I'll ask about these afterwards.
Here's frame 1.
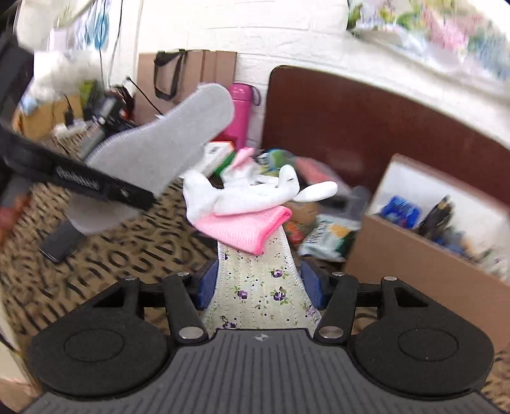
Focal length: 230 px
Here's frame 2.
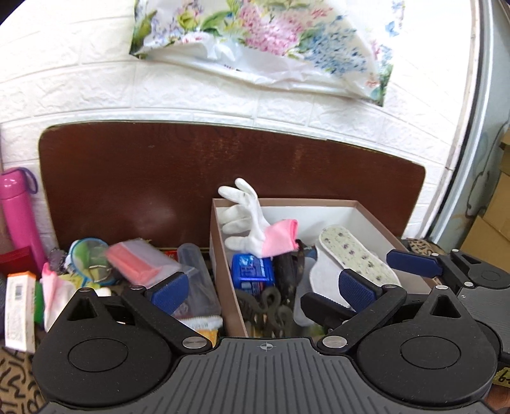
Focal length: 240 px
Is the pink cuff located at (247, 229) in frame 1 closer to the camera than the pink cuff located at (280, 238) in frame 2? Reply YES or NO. YES
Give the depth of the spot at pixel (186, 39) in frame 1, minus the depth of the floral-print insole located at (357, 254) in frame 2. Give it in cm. 14.8 cm
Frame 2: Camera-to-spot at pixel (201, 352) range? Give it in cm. 5.5 cm
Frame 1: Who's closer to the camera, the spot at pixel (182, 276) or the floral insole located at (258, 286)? The spot at pixel (182, 276)
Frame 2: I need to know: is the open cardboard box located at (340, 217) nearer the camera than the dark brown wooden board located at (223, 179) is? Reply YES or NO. NO
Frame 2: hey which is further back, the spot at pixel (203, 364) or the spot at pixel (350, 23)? The spot at pixel (350, 23)
